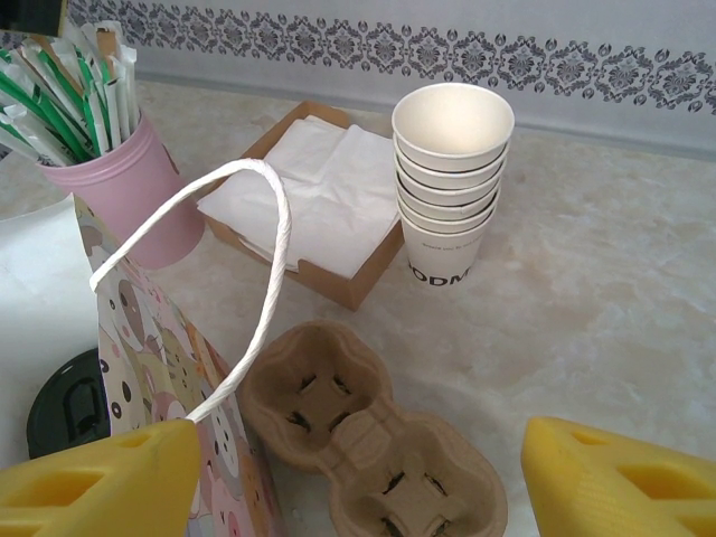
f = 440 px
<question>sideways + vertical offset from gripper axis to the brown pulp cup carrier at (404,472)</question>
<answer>Right by 1.4 inches and down by 8.3 inches</answer>
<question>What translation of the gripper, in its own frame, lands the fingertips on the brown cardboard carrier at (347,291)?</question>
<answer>Left by 0.4 inches, down by 5.1 inches and forward by 12.1 inches</answer>
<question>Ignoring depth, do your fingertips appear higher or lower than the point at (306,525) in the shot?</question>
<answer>Higher</answer>
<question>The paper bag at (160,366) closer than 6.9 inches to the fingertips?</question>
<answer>Yep</answer>
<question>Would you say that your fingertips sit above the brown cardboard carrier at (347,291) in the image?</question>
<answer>Nope</answer>
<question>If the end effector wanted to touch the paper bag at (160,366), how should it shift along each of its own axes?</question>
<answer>Left by 3.5 inches, down by 2.1 inches and forward by 3.6 inches</answer>
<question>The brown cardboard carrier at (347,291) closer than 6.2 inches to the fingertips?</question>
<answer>Nope</answer>
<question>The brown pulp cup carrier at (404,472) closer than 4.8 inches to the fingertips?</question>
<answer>Nope</answer>
